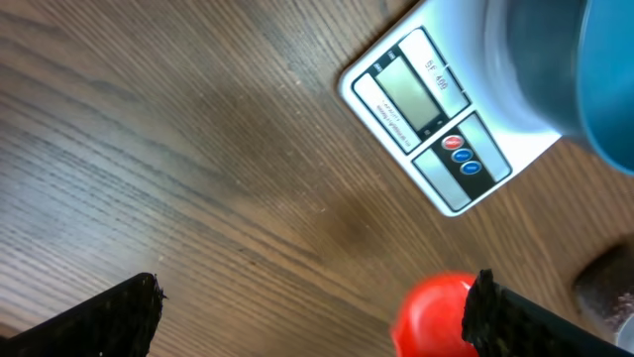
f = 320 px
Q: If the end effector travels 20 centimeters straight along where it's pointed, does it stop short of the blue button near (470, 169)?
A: No
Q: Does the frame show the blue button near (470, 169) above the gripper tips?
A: Yes
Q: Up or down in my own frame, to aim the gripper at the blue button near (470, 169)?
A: Down
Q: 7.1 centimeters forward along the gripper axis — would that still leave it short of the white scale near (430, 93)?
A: Yes
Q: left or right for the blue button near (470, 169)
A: Right
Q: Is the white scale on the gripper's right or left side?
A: Right
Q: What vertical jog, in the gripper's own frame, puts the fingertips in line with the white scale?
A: Up: 2.9 centimeters
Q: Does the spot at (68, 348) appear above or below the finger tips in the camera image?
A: Below
